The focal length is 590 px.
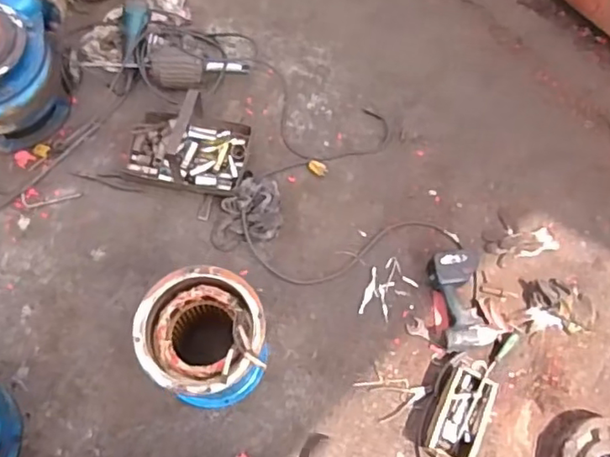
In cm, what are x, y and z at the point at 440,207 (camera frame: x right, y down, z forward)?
(37.0, -5.6, 159.8)

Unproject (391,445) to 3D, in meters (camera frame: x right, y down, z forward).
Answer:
(0.203, 0.507, 1.368)

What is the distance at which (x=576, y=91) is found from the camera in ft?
5.584

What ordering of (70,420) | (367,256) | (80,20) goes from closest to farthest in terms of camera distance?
1. (70,420)
2. (367,256)
3. (80,20)

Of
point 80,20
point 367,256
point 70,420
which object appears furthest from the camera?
point 80,20

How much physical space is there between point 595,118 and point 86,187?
4.759 feet

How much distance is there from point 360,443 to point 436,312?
1.224 feet

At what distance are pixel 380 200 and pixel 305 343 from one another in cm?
43.5

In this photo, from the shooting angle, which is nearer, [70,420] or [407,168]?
[70,420]

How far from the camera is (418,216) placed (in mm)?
1585

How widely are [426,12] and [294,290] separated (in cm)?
97.5

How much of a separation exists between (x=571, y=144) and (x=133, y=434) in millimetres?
1409

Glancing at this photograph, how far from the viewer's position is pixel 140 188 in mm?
1547

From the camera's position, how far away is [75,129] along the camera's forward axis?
5.325ft

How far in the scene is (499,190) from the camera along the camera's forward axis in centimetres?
162.3

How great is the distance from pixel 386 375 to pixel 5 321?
94.1 centimetres

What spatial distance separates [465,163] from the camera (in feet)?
5.422

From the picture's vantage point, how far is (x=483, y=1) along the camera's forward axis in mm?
1783

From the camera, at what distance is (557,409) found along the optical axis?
1.416 metres

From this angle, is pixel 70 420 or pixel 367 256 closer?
pixel 70 420

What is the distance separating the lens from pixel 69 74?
161.4 cm

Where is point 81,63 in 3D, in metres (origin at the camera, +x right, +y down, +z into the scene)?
(-0.627, -0.464, 1.647)

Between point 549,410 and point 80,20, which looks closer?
point 549,410
